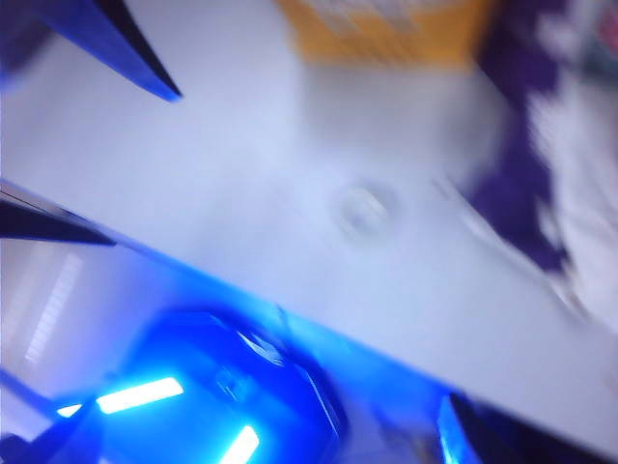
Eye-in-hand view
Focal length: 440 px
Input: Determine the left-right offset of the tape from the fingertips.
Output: 4.4 centimetres right.
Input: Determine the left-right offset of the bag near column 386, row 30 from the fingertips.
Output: 5.6 centimetres right.
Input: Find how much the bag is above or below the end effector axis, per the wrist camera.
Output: 3.8 centimetres up.
